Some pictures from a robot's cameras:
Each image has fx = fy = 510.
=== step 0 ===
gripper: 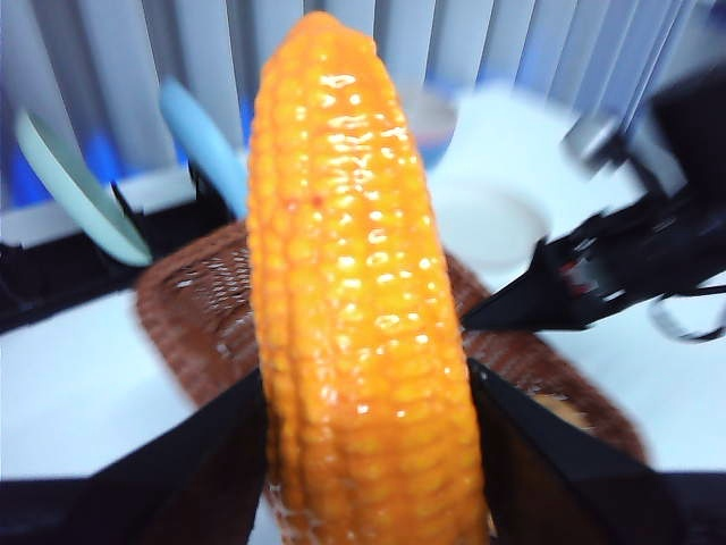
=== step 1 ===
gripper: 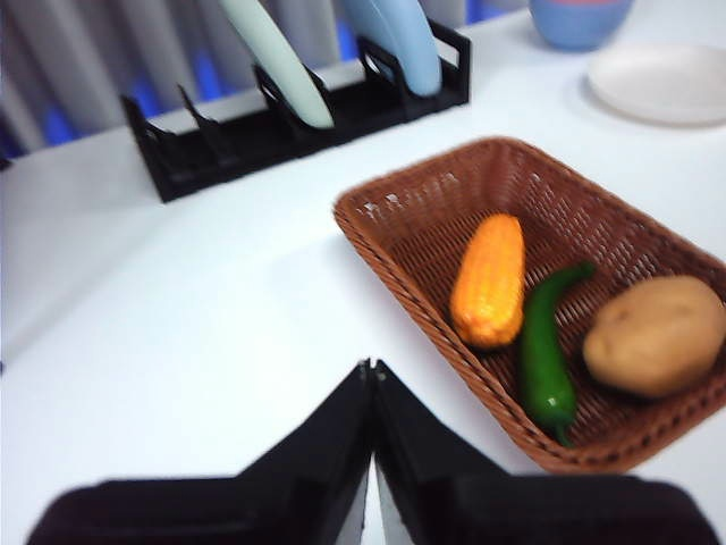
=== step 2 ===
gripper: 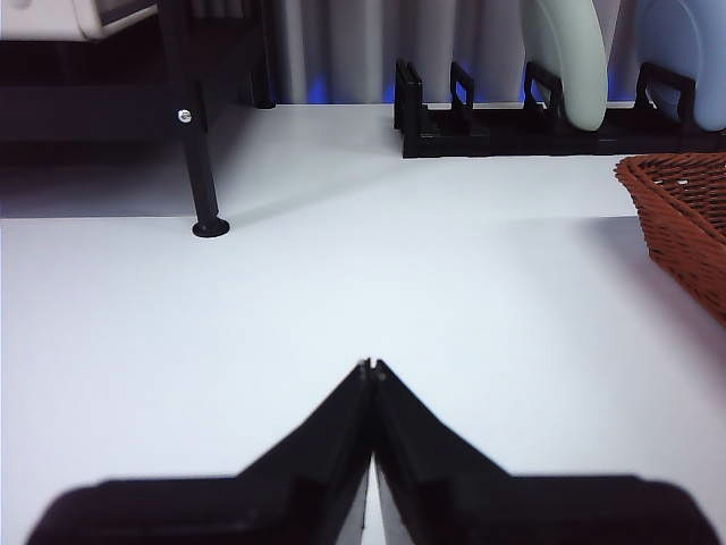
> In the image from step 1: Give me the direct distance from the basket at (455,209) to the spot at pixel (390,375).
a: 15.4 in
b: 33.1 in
a: 15.4 in
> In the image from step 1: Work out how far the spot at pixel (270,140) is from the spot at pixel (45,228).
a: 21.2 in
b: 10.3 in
b: 10.3 in
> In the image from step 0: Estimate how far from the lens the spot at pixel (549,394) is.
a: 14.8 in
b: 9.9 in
a: 14.8 in
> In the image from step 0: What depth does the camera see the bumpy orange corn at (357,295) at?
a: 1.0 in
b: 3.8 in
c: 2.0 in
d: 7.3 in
b: 3.8 in
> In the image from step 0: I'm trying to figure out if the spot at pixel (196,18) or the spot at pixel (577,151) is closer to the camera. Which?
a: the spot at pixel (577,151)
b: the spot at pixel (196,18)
a: the spot at pixel (577,151)
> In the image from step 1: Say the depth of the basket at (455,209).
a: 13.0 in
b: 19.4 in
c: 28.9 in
b: 19.4 in
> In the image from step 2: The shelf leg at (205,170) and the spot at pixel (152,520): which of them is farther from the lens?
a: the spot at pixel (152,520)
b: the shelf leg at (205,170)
b: the shelf leg at (205,170)
